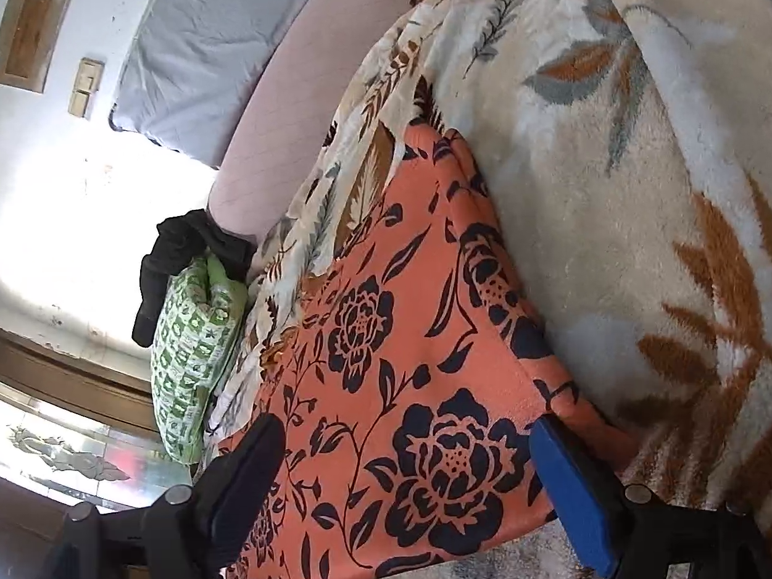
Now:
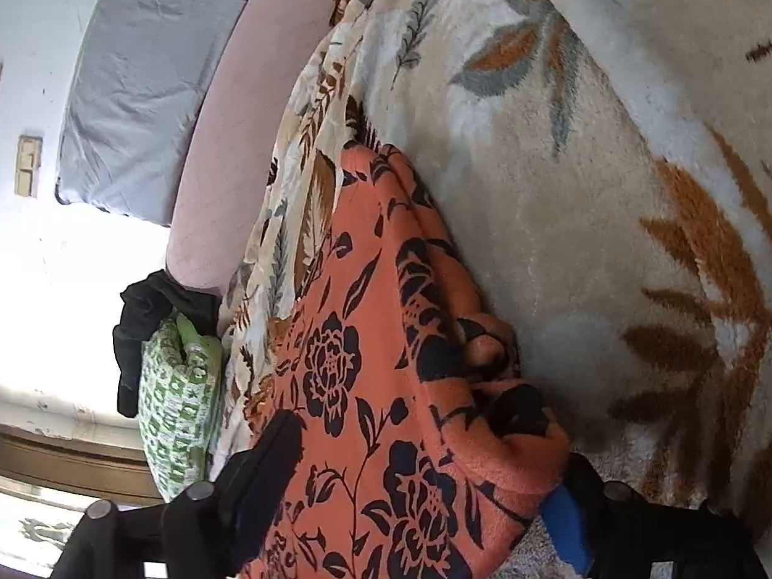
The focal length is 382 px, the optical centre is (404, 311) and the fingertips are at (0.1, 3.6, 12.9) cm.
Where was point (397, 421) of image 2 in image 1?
[418, 385]
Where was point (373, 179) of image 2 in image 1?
[434, 159]
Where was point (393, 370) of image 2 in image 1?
[422, 338]
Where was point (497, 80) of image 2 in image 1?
[567, 90]
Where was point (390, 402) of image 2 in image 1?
[414, 367]
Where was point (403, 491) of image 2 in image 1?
[413, 451]
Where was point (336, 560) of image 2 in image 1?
[326, 511]
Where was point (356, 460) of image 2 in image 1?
[368, 417]
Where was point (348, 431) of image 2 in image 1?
[366, 389]
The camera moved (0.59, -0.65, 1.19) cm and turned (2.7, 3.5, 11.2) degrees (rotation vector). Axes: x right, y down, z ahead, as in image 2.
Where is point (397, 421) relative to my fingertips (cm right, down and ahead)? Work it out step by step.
Same point in image 1: (418, 385)
Lens distortion: too large to triangulate
Estimated depth ≈ 15.9 cm
Right of the camera = (x − centre x) × depth / focal length = (397 − 404) × 15.9 / 382 = -0.3 cm
Down from the camera = (y − centre y) × depth / focal length = (421 − 311) × 15.9 / 382 = 4.6 cm
Offset = (right, down, depth) − fingertips = (-0.3, 4.6, 15.9) − (0.1, 3.6, 12.9) = (-0.4, 1.0, 3.0) cm
If I closed now, would that point be between the fingertips? no
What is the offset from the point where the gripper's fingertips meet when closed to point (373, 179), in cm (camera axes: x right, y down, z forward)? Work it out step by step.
Same point in image 1: (434, 159)
Lens distortion: too large to triangulate
Estimated depth ≈ 21.2 cm
Right of the camera ≈ -1.9 cm
Down from the camera ≈ -7.7 cm
Offset = (right, down, depth) − fingertips = (-1.9, -7.7, 21.2) − (0.1, 3.6, 12.9) = (-2.0, -11.3, 8.3) cm
If I closed now, would that point be between the fingertips? no
